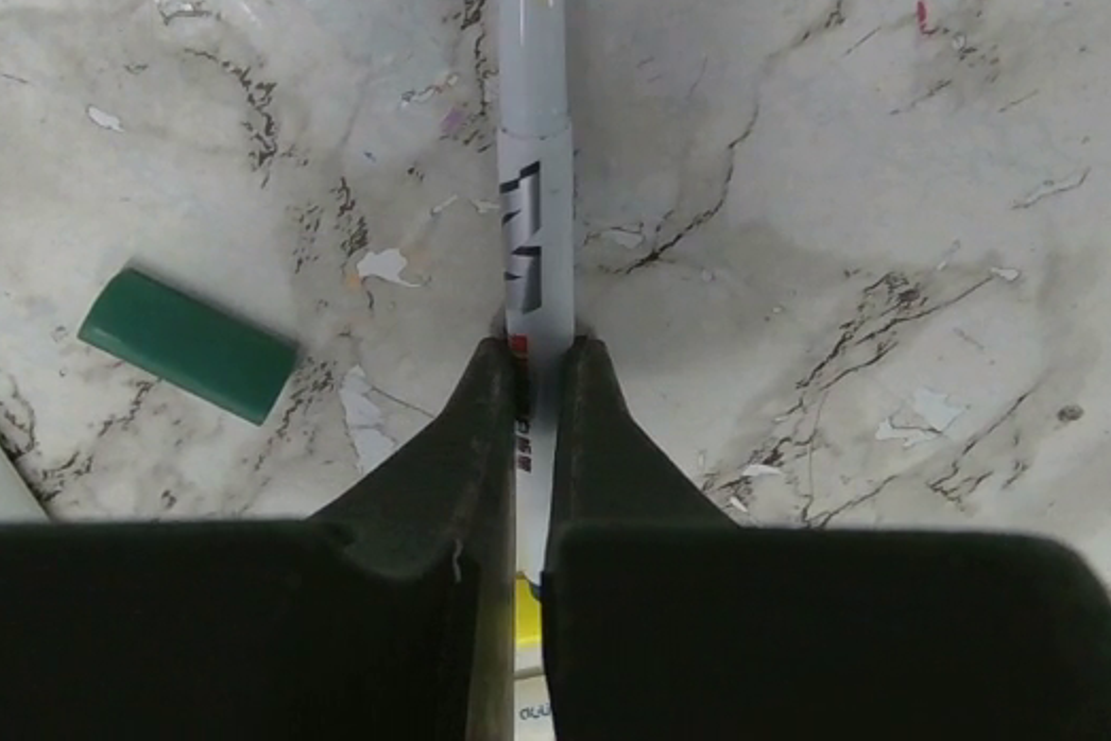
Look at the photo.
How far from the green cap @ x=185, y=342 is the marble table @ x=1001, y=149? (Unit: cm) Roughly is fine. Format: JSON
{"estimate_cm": 12}
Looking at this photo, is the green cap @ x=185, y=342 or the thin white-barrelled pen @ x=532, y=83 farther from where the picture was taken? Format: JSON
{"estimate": "green cap"}
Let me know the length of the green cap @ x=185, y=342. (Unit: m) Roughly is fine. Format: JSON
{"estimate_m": 0.03}
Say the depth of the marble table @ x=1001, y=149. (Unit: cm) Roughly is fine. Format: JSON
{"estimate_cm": 13}
